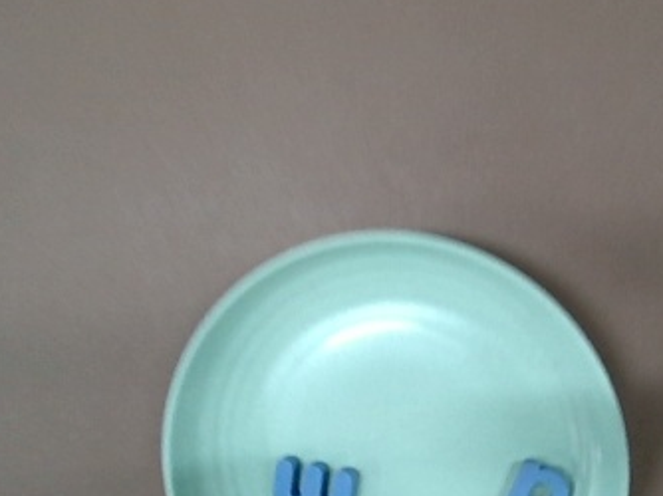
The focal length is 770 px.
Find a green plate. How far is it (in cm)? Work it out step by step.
Position in the image: (397, 358)
Endpoints: (163, 462), (628, 462)
Apparent size = 628 - 163 = 465 px
True size ~ 19.9 cm
Distance from the camera = focal length * true size / apparent size = 770 * 19.9 / 465 = 33.0 cm
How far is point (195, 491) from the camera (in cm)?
34.4
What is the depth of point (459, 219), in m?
0.34
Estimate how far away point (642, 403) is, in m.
0.33
